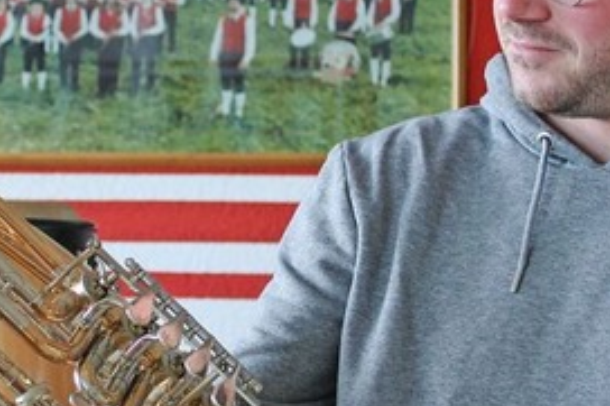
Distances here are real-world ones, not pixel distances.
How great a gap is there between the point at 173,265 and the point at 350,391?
215 centimetres

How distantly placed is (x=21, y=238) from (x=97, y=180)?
7.43ft

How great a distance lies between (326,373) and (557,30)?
303 mm

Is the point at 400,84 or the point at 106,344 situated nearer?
the point at 106,344

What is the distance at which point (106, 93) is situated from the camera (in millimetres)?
3368

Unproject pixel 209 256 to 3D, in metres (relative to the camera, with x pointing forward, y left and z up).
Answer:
(3.37, 0.19, -0.11)

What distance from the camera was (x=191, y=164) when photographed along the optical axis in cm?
337

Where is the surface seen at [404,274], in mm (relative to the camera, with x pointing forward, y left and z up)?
(1250, -72, -52)

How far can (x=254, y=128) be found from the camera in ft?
11.0

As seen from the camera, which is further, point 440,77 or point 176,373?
point 440,77

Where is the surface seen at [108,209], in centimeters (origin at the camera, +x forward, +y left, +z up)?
(338, 39, -1)

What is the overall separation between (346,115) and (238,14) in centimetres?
29

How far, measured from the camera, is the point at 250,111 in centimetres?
336

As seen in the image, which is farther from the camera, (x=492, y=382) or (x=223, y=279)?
(x=223, y=279)

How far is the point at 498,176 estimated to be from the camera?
1288mm

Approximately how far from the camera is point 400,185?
4.21ft

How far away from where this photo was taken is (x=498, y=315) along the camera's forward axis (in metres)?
1.23

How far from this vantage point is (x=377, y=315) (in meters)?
1.25

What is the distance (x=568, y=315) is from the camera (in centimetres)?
122

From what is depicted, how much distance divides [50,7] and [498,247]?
224cm

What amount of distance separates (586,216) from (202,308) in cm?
217
